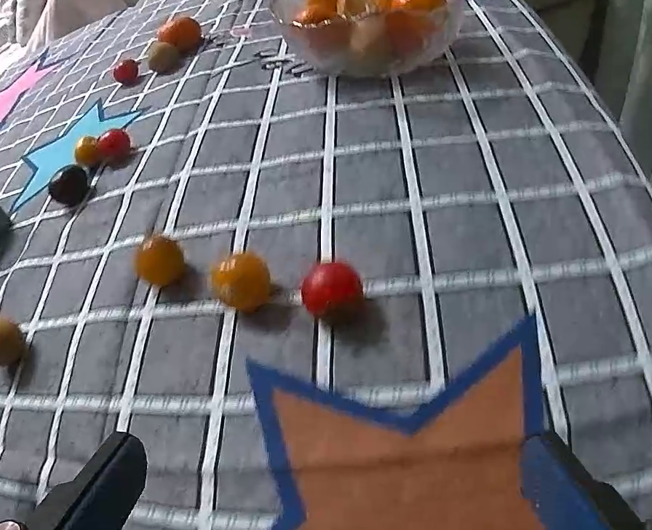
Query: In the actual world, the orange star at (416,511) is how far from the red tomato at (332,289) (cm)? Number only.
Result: 7.8
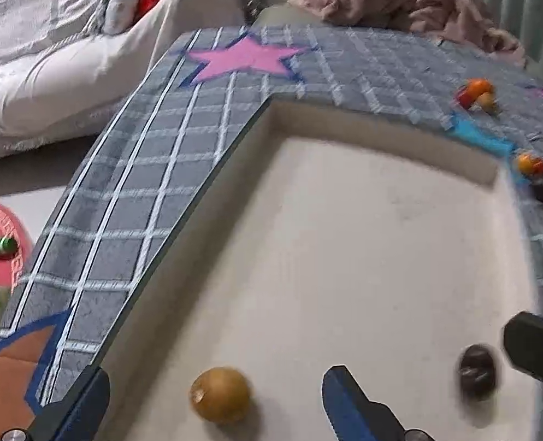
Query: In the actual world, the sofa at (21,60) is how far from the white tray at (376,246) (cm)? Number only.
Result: 161.9
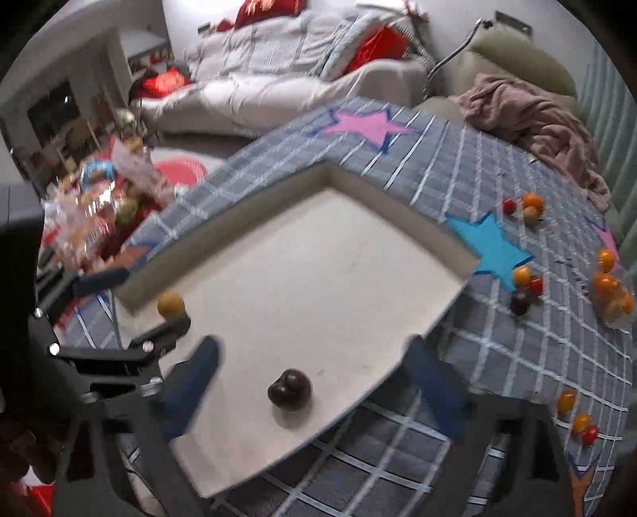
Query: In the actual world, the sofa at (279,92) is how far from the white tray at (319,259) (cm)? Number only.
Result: 115.3
